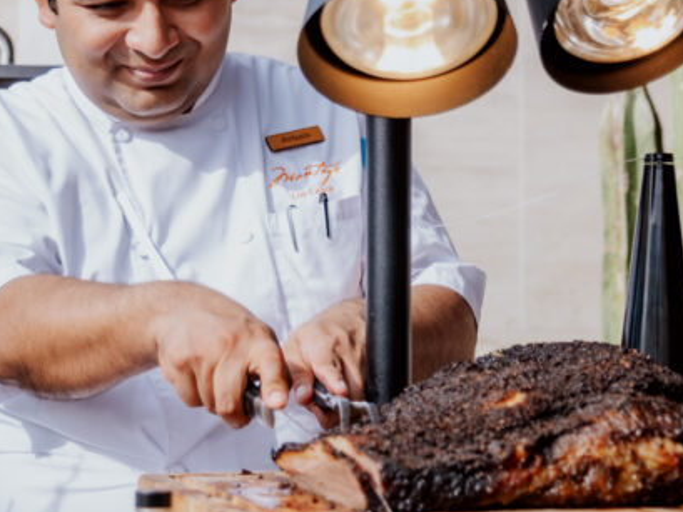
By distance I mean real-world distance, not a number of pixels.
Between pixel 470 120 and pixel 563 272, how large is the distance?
473 millimetres

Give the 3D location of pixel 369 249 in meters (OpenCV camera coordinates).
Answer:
(0.02, -0.01, 1.13)

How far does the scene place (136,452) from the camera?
5.68ft

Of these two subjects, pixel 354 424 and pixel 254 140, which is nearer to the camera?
pixel 354 424

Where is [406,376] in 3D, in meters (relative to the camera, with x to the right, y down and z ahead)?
(0.06, 0.10, 1.15)

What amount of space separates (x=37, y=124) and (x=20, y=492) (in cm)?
51

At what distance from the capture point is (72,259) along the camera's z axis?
1807 millimetres

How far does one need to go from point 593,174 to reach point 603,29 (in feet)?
8.10

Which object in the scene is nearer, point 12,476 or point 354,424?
point 354,424

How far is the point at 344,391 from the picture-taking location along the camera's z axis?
1273mm

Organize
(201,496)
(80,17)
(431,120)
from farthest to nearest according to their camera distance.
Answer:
(431,120) > (80,17) > (201,496)

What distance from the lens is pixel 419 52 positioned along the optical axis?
104cm

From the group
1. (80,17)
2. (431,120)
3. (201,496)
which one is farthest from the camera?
(431,120)

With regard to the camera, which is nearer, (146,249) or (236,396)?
(236,396)

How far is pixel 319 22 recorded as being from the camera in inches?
39.3

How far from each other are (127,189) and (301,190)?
25 centimetres

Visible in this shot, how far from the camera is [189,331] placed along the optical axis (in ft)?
4.17

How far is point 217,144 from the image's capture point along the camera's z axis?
6.30ft

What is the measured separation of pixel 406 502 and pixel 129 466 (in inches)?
34.0

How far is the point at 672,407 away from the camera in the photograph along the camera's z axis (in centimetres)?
107

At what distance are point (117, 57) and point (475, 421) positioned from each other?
2.87 ft

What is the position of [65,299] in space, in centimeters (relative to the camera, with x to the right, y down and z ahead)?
(-30, 5, 146)

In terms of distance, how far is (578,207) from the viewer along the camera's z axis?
11.4 ft
